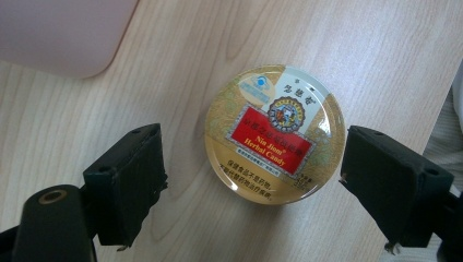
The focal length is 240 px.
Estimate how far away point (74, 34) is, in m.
0.10
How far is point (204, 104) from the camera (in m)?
0.14
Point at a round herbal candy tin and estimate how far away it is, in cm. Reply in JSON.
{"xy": [275, 132], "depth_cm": 11.6}
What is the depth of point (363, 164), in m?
0.08
